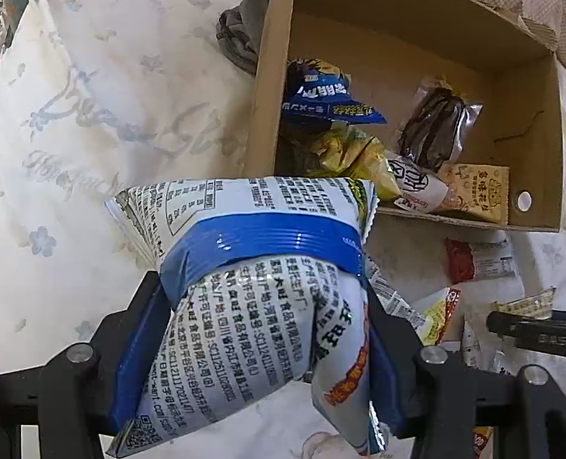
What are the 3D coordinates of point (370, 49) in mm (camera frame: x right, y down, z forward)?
(87, -171, 319)

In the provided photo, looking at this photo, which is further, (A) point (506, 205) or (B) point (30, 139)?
(A) point (506, 205)

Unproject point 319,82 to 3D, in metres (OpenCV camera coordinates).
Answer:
(0.026, -0.099, 0.236)

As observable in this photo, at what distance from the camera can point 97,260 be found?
0.239m

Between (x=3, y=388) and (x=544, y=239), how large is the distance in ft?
1.574

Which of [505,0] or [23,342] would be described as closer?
[23,342]

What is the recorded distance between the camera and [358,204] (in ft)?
0.338

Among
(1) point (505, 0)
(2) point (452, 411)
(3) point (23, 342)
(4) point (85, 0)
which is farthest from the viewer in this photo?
(1) point (505, 0)

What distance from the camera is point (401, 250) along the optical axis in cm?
31.6

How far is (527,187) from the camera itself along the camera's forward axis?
316 mm

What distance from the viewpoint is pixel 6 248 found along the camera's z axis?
221 mm

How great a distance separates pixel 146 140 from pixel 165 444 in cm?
23.3

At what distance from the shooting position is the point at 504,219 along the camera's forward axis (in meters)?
0.329

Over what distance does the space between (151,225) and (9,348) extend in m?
0.203

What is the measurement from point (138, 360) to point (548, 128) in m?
0.384

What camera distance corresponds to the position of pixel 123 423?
6.4 cm

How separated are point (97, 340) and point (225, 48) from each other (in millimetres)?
327

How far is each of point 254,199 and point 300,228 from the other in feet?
0.053

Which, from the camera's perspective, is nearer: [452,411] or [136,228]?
[452,411]

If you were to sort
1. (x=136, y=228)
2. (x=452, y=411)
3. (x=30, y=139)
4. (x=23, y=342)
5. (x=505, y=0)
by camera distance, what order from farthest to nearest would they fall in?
(x=505, y=0)
(x=30, y=139)
(x=23, y=342)
(x=136, y=228)
(x=452, y=411)

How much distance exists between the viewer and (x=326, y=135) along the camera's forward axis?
243 mm

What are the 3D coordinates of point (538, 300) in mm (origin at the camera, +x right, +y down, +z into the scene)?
(233, 71, 273)

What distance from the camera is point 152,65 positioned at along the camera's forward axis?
1.011 ft
